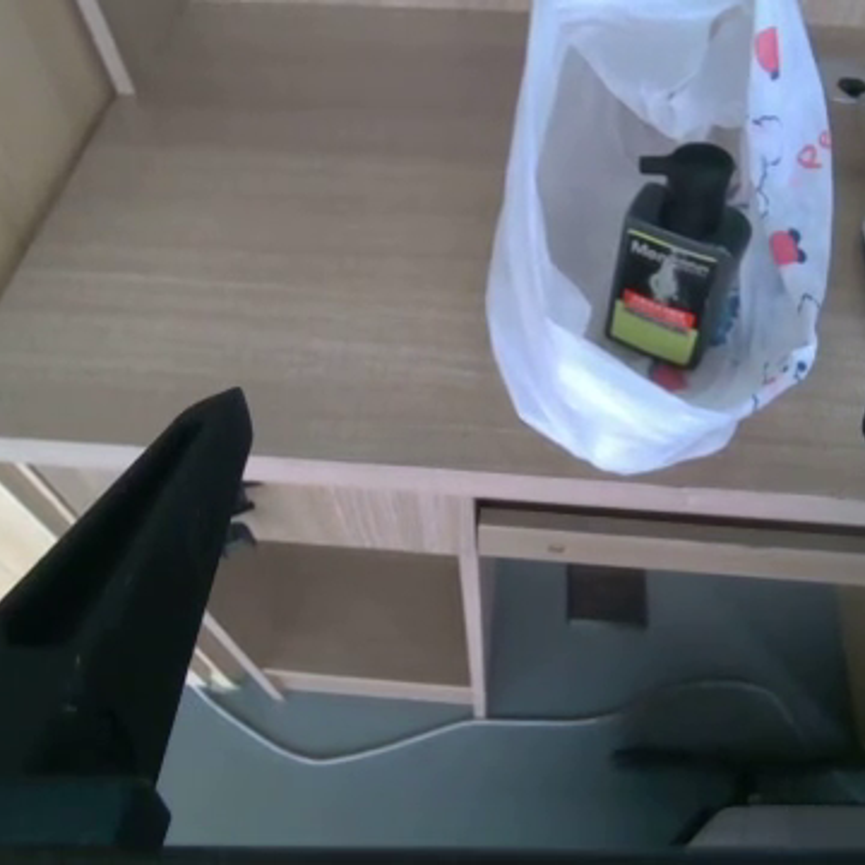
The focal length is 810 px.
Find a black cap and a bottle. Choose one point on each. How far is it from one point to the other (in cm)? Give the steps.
Black cap: at (698, 169), depth ≈ 38.2 cm
Bottle: at (685, 231), depth ≈ 40.4 cm
Difference across the image ≈ 2.4 cm
Depth difference = 40.4 - 38.2 = 2.2 cm
Straight-line distance = √(difference across the image² + depth difference²) = √(2.4² + 2.2²) = 3.3 cm
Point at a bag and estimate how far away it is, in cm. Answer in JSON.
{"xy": [654, 75], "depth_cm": 56.4}
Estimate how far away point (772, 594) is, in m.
1.160
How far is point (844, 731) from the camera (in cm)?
104.9
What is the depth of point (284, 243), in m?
0.541
